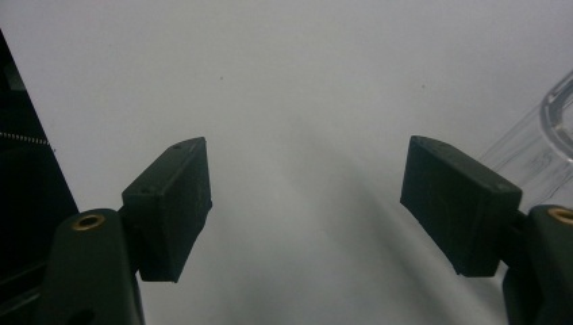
Prompt: how far away is the spot at pixel column 556, row 214 from the camera in this shot
Measure in meters. Return JSON.
Response: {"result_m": 0.065}

Prompt: Depth-wise, the spot at pixel column 145, row 31 or the spot at pixel column 79, row 263: which comes first? Return JSON.
Response: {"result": "spot at pixel column 79, row 263"}

Prompt: Using depth, how far is the spot at pixel column 556, row 214 from the spot at pixel column 468, row 224 in meters? Return JSON.
Response: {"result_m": 0.017}

Prompt: distance from the spot at pixel column 130, row 81 to the spot at pixel column 145, row 31 in meters? Return JSON.
Response: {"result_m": 0.040}

Prompt: What's the distance to the spot at pixel column 39, row 155 from the camera position in meters? Return JSON.
Response: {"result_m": 0.199}

Prompt: Distance of the spot at pixel column 79, row 263 relative to the spot at pixel column 204, row 270 in meters? Return JSON.
Response: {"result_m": 0.089}

Prompt: How far back from the lens is the spot at pixel column 468, row 224 in meters? Return JSON.
Response: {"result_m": 0.074}

Prompt: Which one is closer up, the spot at pixel column 204, row 270 or the spot at pixel column 130, row 81? Return JSON.
Response: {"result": "spot at pixel column 204, row 270"}

